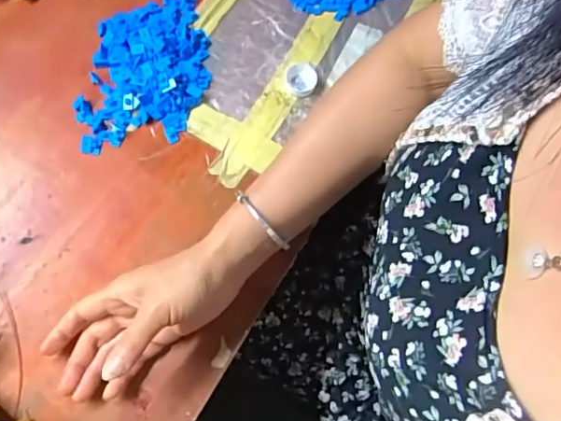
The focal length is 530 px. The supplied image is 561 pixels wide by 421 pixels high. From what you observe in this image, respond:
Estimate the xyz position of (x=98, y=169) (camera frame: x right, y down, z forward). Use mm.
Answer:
(-168, -38, 478)

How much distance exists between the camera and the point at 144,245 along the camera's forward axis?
1.491ft

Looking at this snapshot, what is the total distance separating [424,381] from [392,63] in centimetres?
23.7

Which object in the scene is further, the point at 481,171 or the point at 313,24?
the point at 313,24

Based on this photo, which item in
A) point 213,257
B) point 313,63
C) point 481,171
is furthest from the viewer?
point 313,63

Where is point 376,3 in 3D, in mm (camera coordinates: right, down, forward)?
(106, -229, 584)

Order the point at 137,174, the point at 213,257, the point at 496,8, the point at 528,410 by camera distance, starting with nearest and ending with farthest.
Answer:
the point at 528,410
the point at 496,8
the point at 213,257
the point at 137,174

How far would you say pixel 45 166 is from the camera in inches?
18.54

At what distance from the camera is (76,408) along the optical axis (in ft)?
1.351

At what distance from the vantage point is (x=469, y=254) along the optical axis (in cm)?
30.3

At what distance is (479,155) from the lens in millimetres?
292

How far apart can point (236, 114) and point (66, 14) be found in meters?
0.206

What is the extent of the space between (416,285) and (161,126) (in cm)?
28.4

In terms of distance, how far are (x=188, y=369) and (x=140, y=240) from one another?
11.5cm

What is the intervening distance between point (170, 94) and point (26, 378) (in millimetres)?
273

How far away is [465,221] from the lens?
1.001ft

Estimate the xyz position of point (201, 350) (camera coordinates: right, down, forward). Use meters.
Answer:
(-0.065, 0.114, 0.436)

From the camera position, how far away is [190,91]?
0.503 m

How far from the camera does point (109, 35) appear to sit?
0.515 m

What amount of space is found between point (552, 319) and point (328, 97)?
243 millimetres

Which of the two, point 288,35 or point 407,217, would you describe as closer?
point 407,217

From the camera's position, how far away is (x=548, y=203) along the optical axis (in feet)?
0.840
